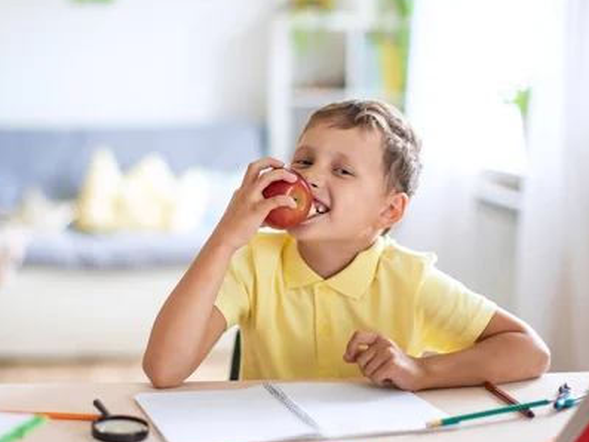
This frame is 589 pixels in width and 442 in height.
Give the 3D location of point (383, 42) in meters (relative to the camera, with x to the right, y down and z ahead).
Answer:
(0.43, -0.87, 4.61)

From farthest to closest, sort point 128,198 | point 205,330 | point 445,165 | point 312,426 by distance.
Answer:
point 128,198 → point 445,165 → point 205,330 → point 312,426

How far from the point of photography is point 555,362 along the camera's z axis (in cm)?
280

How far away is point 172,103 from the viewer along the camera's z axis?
4.84m

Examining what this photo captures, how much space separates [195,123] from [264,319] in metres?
3.40

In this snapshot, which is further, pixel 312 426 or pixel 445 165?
pixel 445 165

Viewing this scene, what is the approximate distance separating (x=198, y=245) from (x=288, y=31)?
1.30m

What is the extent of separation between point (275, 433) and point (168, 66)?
3924 millimetres

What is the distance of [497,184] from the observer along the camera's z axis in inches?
141

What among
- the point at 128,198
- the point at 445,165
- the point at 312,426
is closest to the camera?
the point at 312,426

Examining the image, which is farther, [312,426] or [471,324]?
[471,324]

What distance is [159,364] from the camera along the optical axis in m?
1.27

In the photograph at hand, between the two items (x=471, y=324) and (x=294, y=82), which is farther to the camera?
(x=294, y=82)

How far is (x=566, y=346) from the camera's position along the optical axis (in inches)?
111

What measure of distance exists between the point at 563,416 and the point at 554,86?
6.04 ft

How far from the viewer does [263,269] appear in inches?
59.5

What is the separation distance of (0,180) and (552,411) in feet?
12.0

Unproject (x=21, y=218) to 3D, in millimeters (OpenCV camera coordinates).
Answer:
(-1240, -11, 4211)

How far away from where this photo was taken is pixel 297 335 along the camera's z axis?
59.1 inches

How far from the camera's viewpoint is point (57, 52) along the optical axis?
4.73 meters

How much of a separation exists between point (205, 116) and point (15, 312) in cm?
157

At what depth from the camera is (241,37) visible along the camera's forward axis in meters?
4.87

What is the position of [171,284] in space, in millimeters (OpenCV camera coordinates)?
(-519, 266, 3937)
